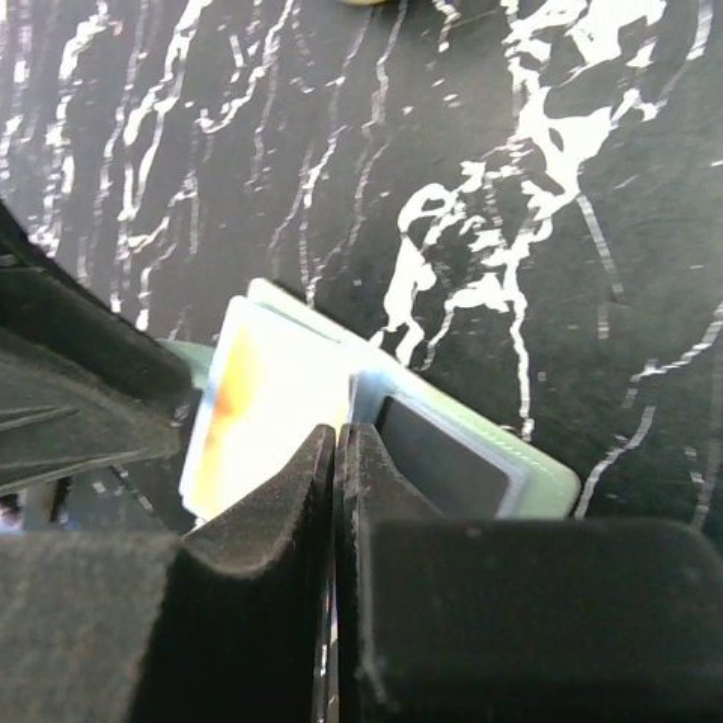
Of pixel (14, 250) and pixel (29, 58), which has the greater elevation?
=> pixel (14, 250)
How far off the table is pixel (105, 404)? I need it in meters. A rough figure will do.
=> 0.08
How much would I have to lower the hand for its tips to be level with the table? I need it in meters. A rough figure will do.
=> 0.06
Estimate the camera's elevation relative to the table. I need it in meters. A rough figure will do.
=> 0.17
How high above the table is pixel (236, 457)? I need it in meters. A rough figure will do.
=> 0.02
